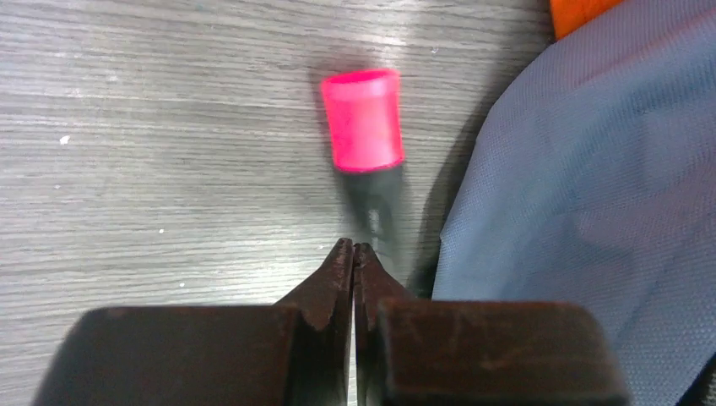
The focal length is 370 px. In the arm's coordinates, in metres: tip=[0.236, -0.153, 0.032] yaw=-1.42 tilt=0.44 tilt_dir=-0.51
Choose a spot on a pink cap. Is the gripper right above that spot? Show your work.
Pink cap: at (359, 92)
Where the gripper would land: (339, 222)
Error right in the picture ≈ 0.003 m
Error up in the picture ≈ 0.062 m
Picture right, in the arm's axes = (cos(yaw), sin(yaw)) = (cos(-1.42), sin(-1.42)) = (0.150, -0.989)
Picture up, in the arm's axes = (-sin(yaw), cos(yaw)) = (0.989, 0.150)
Move = error right × picture right + error up × picture up = 0.003 × (0.150, -0.989) + 0.062 × (0.989, 0.150) = (0.062, 0.006) m
Target = tip + move = (0.236, -0.153) + (0.062, 0.006) = (0.298, -0.147) m
Length of the move = √(0.062² + 0.006²) = 0.062 m
Lined up (within 0.02 m)? 0.062 ≥ 0.02, so no
